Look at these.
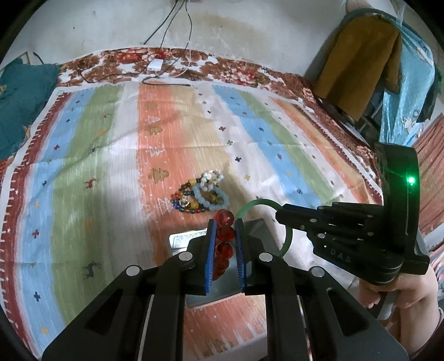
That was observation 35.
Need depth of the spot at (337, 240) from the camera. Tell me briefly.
The depth of the spot at (337, 240) is 4.4 inches.
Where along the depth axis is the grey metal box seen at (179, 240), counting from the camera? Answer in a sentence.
Seen from the camera, the grey metal box seen at (179, 240) lies at a depth of 7.6 inches.
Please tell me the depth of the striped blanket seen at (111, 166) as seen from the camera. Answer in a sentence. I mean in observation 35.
The striped blanket seen at (111, 166) appears at a camera distance of 11.2 inches.
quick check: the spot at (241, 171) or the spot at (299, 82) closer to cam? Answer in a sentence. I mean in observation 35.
Looking at the spot at (241, 171) and the spot at (299, 82), what sits nearer the lens is the spot at (241, 171).
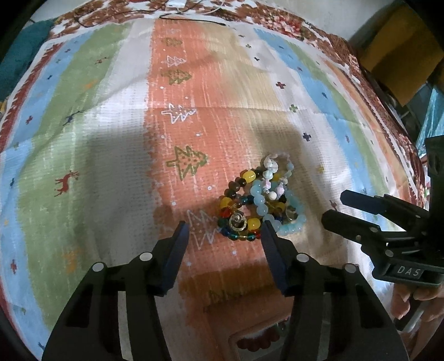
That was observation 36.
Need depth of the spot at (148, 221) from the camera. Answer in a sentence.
Measured from the camera, the spot at (148, 221) is 5.5 inches away.
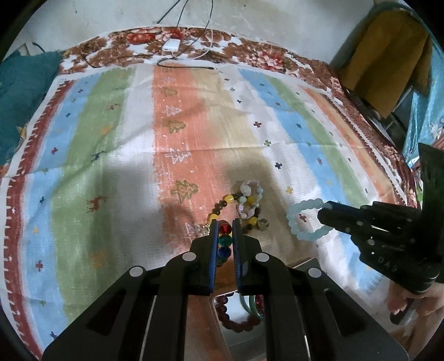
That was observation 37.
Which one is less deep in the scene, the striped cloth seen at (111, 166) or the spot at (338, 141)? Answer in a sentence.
Measured from the camera, the closer of the striped cloth seen at (111, 166) and the spot at (338, 141) is the striped cloth seen at (111, 166).
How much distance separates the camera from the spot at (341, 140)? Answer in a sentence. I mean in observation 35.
From where the picture was taken, the spot at (341, 140) is about 32.2 inches away.
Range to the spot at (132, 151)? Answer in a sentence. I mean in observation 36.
The estimated depth of the spot at (132, 151) from the camera is 6.2 inches.
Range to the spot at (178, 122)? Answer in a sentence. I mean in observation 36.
The z-distance from the camera to the spot at (178, 122) is 7.3 inches.
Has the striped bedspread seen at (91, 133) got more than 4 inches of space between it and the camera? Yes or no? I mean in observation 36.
yes
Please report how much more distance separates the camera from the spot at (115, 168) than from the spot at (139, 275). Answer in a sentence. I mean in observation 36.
The range offset of the spot at (115, 168) beyond the spot at (139, 275) is 3.4 inches.
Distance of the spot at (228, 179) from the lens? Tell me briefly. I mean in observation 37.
The spot at (228, 179) is at a depth of 11.2 inches.
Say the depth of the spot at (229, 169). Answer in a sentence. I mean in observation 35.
The spot at (229, 169) has a depth from the camera of 15.1 inches.
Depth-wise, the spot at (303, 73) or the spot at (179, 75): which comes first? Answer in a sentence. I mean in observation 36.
Comparing how far the spot at (303, 73) and the spot at (179, 75) are from the camera, the nearer is the spot at (179, 75).
